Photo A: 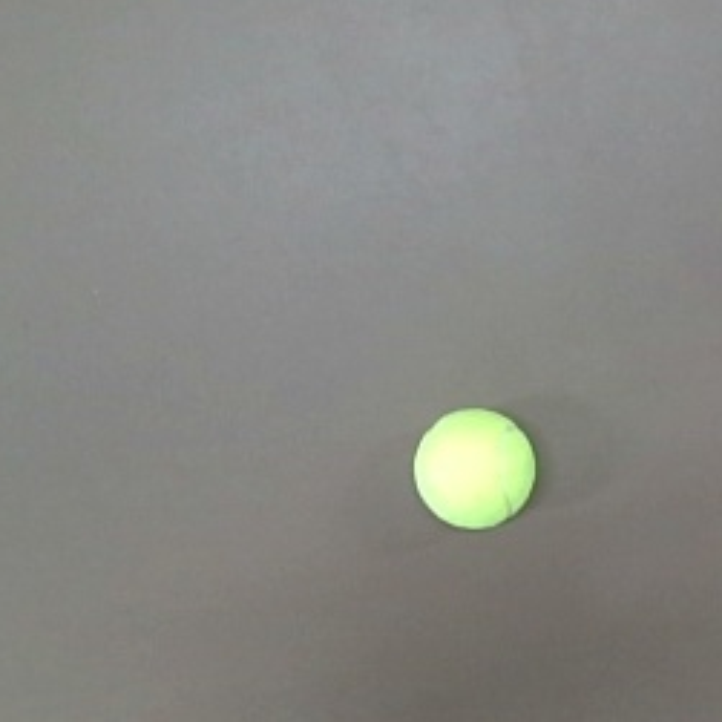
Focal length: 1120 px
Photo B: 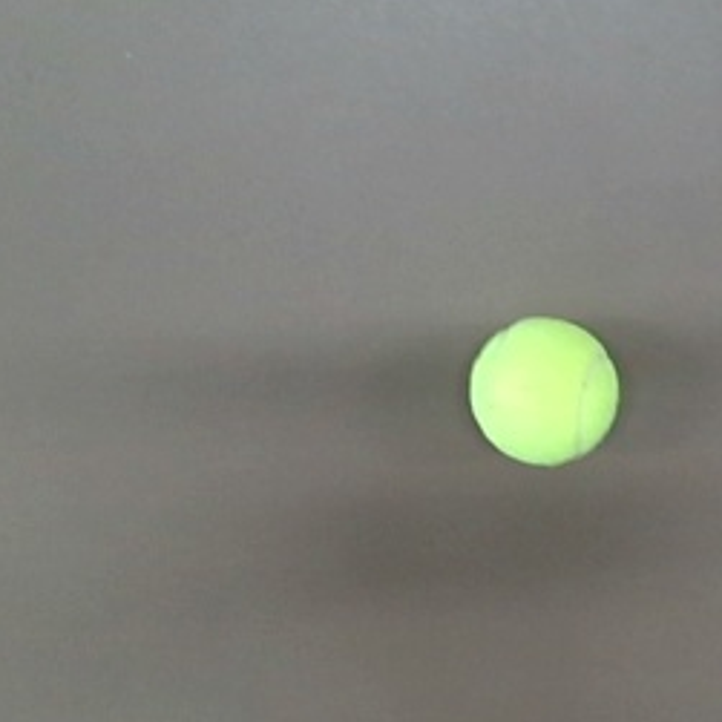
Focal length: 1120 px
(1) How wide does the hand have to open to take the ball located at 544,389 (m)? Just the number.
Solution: 0.067
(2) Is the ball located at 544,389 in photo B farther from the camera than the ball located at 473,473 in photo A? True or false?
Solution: False.
